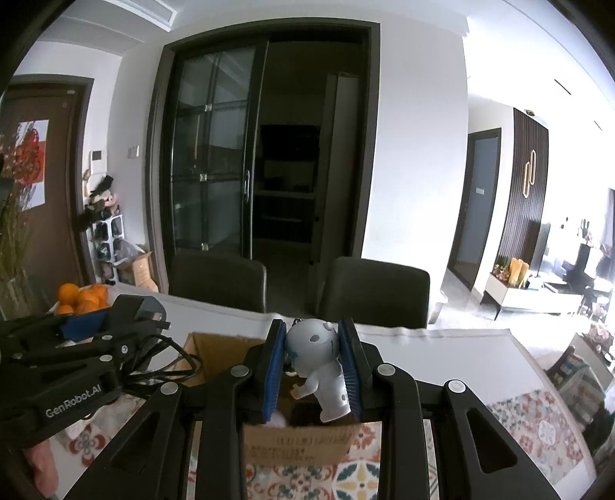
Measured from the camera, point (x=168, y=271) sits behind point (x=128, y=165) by 0.41 m.
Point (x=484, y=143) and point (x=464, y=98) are 2.06 m apart.
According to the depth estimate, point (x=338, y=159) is 1.45 m from the camera.
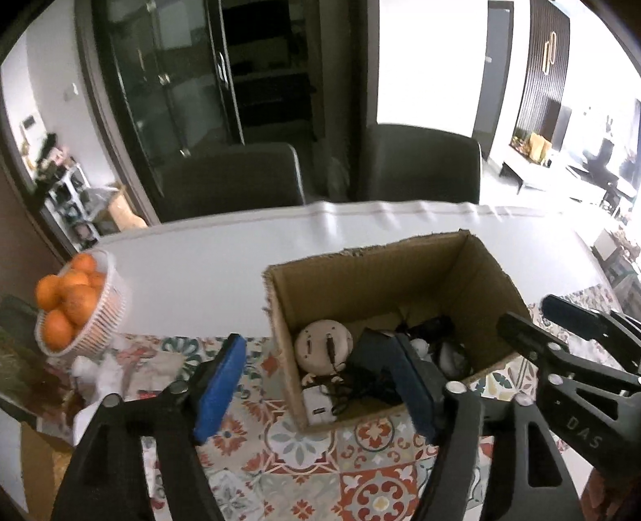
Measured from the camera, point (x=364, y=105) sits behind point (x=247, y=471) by 0.89 m.
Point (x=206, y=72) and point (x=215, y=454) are 1.50 m apart.
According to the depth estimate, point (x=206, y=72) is 0.95 m from the camera.
